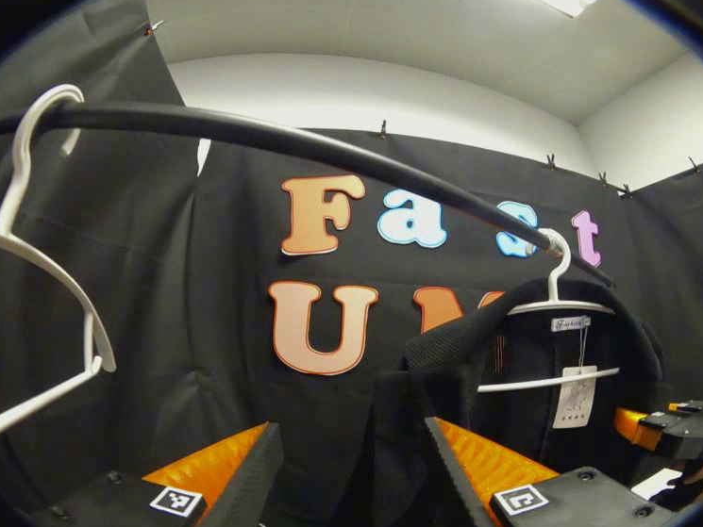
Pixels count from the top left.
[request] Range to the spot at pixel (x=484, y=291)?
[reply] Roughly 88.2 cm.
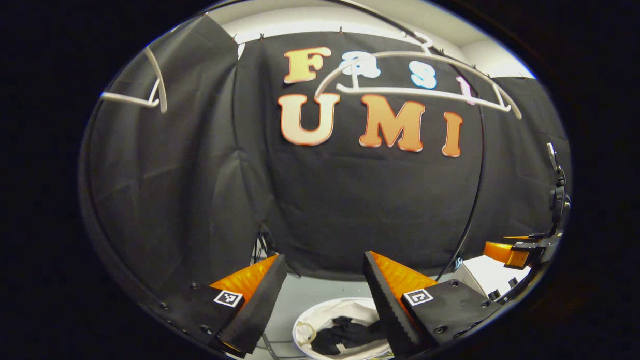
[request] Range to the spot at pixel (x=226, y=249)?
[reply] Roughly 72.3 cm.
